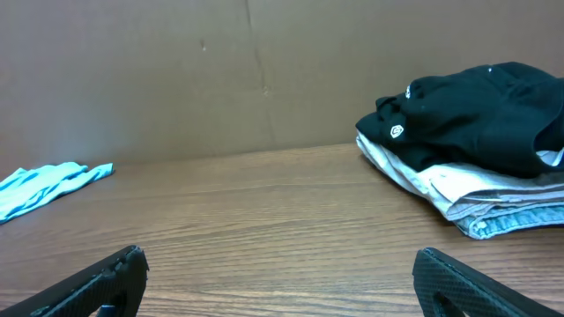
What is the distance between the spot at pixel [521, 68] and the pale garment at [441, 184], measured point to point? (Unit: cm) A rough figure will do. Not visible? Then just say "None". Measured in 3D, the distance from the spot at pixel [521, 68] to the pale garment at [441, 184] is 21 centimeters.
